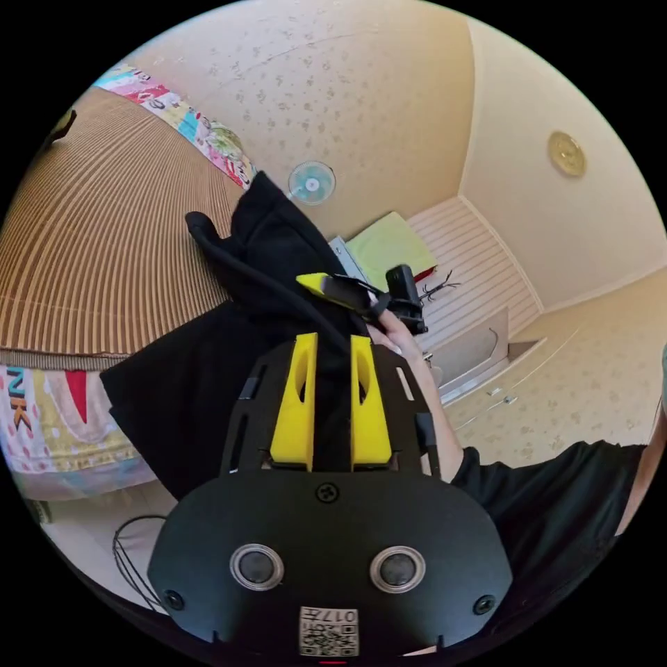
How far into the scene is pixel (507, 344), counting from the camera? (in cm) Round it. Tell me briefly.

Pixel (507, 344) sits 222 centimetres from the camera.

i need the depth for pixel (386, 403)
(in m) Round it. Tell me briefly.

The distance from the camera to pixel (386, 403) is 0.08 metres.

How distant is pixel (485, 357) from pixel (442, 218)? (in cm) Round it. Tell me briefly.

The estimated distance from pixel (485, 357) to pixel (442, 218) is 232 centimetres.

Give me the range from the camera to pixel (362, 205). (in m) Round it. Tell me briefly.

Pixel (362, 205) lies at roughly 2.13 metres from the camera.

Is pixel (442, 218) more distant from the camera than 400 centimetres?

no

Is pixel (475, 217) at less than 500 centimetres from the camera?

yes

